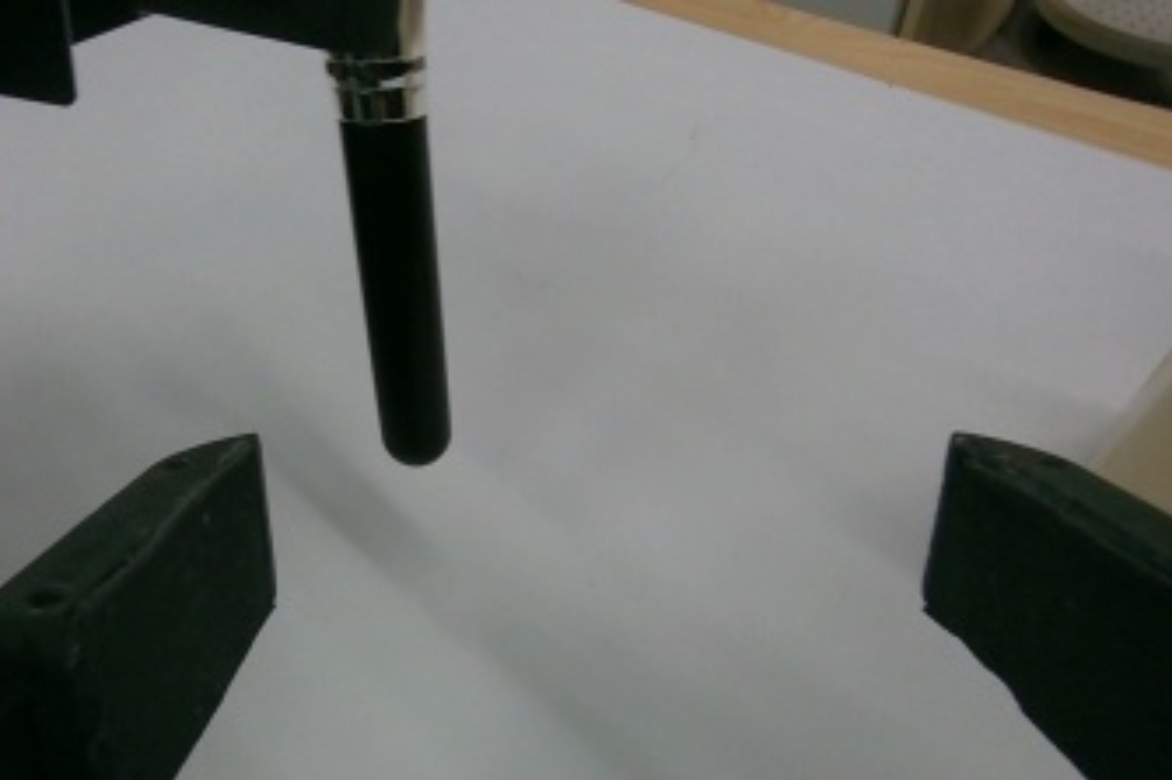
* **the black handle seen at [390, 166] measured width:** 0.014 m.
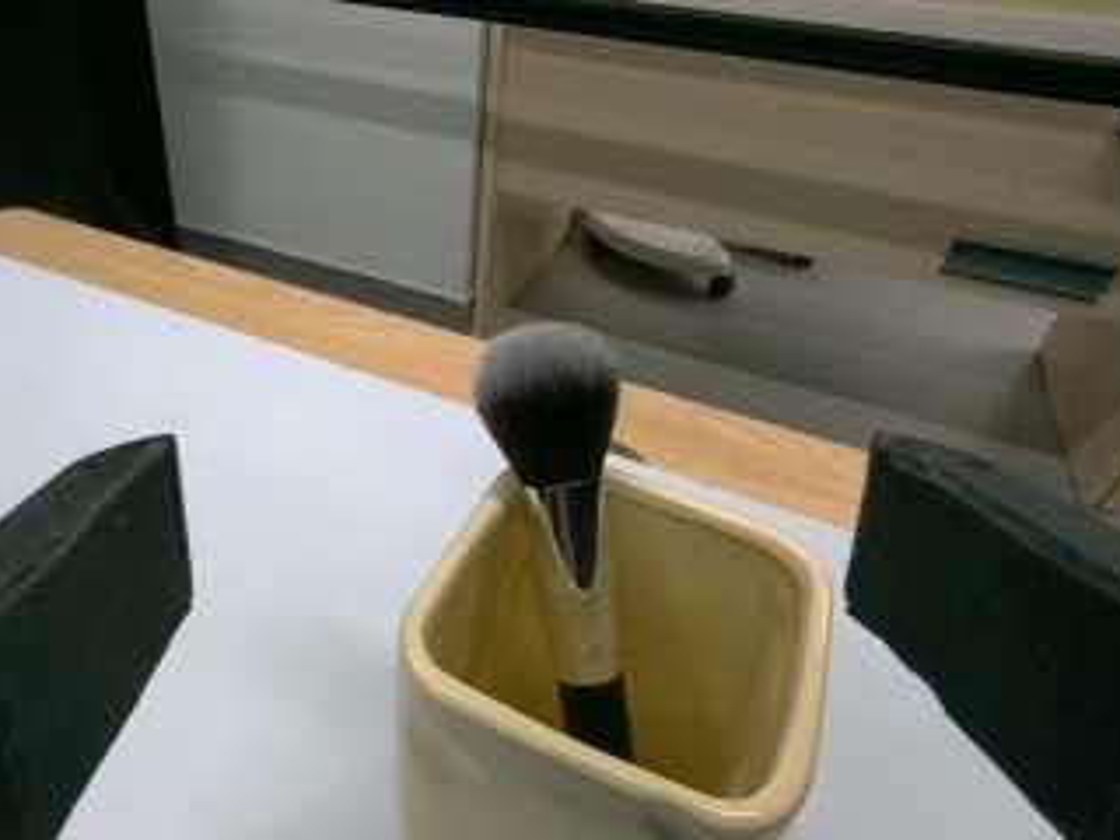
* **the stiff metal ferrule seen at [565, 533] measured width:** 0.018 m.
